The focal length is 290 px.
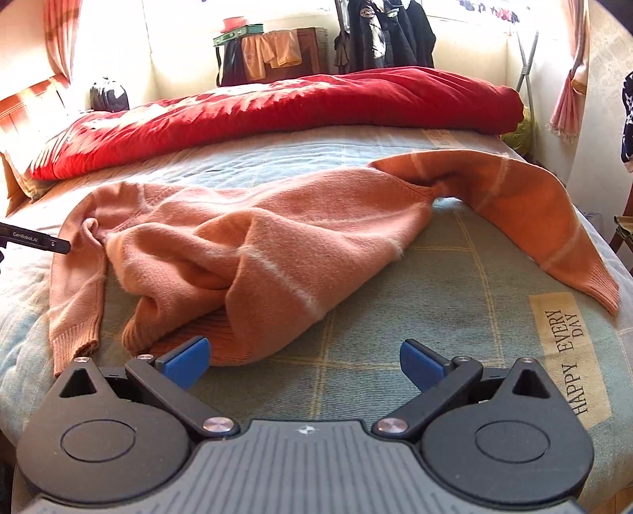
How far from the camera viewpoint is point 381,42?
1.095 m

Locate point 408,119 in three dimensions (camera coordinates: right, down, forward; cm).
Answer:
(25.8, -39.2, 65.3)

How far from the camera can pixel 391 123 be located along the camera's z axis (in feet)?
2.189

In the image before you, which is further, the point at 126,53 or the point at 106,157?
the point at 126,53

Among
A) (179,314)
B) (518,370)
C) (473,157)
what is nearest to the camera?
(518,370)

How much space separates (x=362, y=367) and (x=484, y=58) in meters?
2.777

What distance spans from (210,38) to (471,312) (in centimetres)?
271.0

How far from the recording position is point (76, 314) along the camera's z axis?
27.9 cm

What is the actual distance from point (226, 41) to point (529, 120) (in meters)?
2.179

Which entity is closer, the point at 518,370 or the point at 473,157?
the point at 518,370

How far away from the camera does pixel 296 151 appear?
582mm

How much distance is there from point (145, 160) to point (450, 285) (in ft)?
2.833

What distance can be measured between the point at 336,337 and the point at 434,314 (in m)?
0.094

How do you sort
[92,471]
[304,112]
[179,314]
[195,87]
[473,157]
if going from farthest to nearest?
[195,87], [304,112], [473,157], [179,314], [92,471]

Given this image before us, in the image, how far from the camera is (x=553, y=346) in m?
0.204

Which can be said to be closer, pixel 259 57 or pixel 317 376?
pixel 317 376

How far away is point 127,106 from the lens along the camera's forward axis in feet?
5.093

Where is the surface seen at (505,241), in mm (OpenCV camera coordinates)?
(255, -40, 317)

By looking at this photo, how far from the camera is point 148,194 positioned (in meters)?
0.421

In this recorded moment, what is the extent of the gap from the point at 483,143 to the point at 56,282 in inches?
36.96

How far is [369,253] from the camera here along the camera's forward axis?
246mm

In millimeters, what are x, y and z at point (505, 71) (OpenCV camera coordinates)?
(1721, -1751, 1667)

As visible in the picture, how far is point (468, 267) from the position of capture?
11.52 inches
